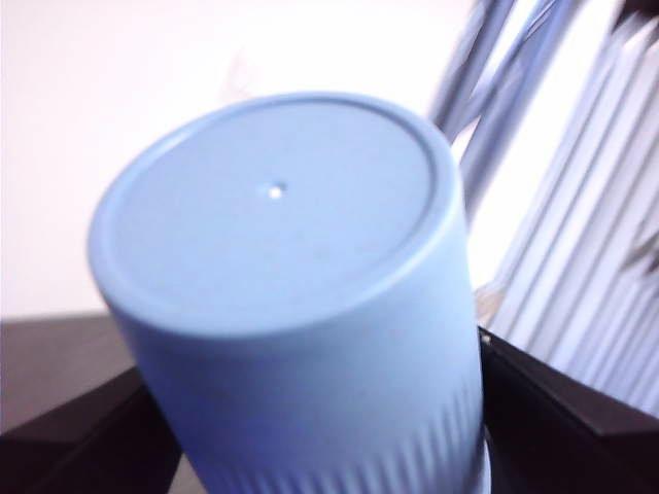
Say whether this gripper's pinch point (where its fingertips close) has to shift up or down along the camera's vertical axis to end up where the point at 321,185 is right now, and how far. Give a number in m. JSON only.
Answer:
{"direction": "up", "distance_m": 0.037}

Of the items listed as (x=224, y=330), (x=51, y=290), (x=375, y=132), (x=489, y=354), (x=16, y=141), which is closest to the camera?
(x=224, y=330)

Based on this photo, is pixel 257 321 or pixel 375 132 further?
pixel 375 132

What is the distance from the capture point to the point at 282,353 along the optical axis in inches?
2.49

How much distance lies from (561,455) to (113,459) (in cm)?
8.2

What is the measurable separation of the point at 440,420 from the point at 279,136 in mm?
58

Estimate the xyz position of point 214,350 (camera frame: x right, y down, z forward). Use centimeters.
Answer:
(-1.7, 1.4, 6.4)

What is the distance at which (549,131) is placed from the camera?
52.56 inches

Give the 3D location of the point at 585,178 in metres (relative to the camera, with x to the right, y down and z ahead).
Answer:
(0.779, -0.217, 1.477)

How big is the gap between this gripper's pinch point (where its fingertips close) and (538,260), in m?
1.516

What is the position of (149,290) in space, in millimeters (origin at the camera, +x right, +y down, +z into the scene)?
(-27, 6, 67)

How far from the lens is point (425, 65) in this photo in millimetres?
1080

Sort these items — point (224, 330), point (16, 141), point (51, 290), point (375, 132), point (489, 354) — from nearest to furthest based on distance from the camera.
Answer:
point (224, 330), point (375, 132), point (489, 354), point (16, 141), point (51, 290)

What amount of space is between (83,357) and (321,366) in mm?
793

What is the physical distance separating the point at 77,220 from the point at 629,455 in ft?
2.624

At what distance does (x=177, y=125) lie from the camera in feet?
2.473

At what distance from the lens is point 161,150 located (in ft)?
0.280

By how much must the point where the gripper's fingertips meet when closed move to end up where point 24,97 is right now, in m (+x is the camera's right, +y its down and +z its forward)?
(-0.413, -0.226, 0.486)

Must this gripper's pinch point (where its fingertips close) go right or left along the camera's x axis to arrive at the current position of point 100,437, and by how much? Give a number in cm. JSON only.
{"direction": "left", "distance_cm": 4.1}

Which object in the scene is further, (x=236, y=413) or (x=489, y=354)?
(x=489, y=354)

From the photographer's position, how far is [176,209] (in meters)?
0.076

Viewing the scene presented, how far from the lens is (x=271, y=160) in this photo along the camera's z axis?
0.082m

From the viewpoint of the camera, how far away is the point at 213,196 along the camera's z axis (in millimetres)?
78

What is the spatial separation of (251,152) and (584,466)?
0.261ft

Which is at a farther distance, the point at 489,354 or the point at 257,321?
the point at 489,354

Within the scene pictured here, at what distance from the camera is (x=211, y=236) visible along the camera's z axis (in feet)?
0.237

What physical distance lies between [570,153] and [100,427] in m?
1.584
